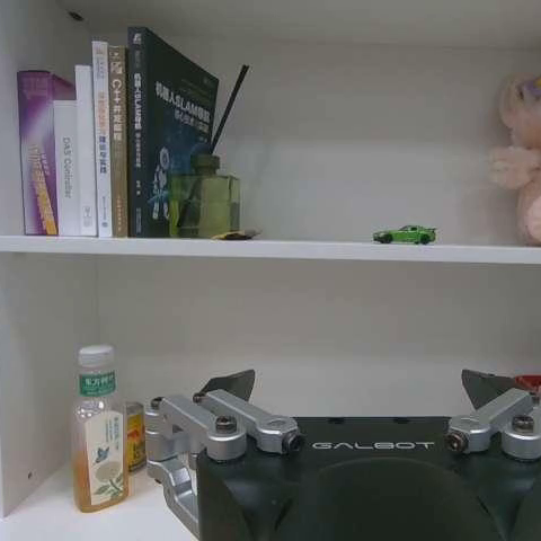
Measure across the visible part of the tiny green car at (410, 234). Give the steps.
True size ≈ 8.2 cm
Endpoints: (373, 234), (435, 234)
Apparent size = 435 - 373 = 62 px
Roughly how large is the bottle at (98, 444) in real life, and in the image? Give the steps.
True size ≈ 20.7 cm
Endpoints: (94, 346), (102, 508)
Apparent size = sqrt((102 - 94)^2 + (508 - 346)^2) = 162 px
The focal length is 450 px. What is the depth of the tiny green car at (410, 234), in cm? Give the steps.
Distance = focal length * true size / apparent size = 450 * 8.2 / 62 = 59.5 cm
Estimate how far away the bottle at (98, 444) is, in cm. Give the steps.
Distance = focal length * true size / apparent size = 450 * 20.7 / 162 = 57.5 cm
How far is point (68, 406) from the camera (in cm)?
67.4
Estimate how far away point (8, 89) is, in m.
0.531
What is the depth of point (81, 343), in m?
0.710
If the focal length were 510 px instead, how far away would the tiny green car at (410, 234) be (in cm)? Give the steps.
Distance = focal length * true size / apparent size = 510 * 8.2 / 62 = 67.5 cm
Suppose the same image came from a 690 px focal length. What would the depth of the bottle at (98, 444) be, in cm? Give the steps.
Distance = focal length * true size / apparent size = 690 * 20.7 / 162 = 88.2 cm
